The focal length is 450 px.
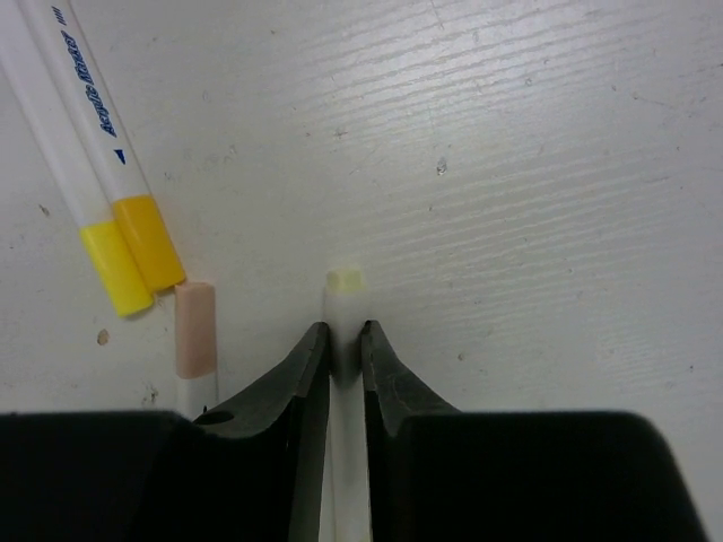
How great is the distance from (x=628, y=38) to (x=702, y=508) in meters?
0.151

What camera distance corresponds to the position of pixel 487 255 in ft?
0.480

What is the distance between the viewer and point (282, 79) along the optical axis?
0.140m

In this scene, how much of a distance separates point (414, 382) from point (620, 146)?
10.7 cm

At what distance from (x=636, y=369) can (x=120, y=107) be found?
0.192m

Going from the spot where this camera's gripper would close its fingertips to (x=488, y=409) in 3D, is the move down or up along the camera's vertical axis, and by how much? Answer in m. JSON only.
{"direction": "down", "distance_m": 0.027}

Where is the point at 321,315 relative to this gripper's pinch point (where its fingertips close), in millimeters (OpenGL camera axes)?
(-9, 5, -1)

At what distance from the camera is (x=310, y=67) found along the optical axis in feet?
0.457

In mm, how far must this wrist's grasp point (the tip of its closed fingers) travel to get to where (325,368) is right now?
17

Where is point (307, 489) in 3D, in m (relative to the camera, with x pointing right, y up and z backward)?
(-0.012, -0.047, -0.098)

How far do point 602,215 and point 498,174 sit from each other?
0.037 meters

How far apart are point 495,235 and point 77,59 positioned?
14.3 centimetres

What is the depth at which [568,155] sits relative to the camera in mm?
141

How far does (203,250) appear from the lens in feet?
0.485

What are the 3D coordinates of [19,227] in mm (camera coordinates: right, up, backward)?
(-116, 16, -149)

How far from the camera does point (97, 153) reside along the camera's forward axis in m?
0.135

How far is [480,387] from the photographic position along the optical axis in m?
0.152

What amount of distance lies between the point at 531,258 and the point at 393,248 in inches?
1.78

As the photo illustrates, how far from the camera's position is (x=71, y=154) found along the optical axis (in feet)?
0.450

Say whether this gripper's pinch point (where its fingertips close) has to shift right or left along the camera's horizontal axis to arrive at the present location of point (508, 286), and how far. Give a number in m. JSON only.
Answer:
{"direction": "right", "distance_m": 0.053}

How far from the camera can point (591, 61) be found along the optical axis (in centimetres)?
13.7

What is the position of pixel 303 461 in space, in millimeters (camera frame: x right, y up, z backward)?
(-12, -38, -90)
